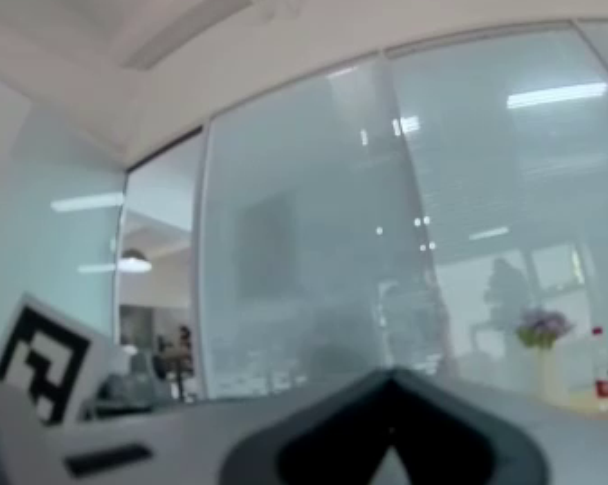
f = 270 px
What's the 3D distance the spot at column 356, row 94 to the spot at column 589, row 265 in inches? Return JSON. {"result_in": 47.5}
I'd like the distance from the camera to the spot at column 237, row 271. Answer in inches. Return JSON. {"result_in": 48.6}
How far are the spot at column 583, row 292 and the spot at column 210, row 139 from each other in inches? Return JSON. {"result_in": 75.0}
Out of the spot at column 589, row 265 and the spot at column 210, row 139, which is closer in? Return JSON. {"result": "spot at column 589, row 265"}
What's the camera's distance to the spot at column 376, row 150 in inches? Return JSON. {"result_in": 41.4}
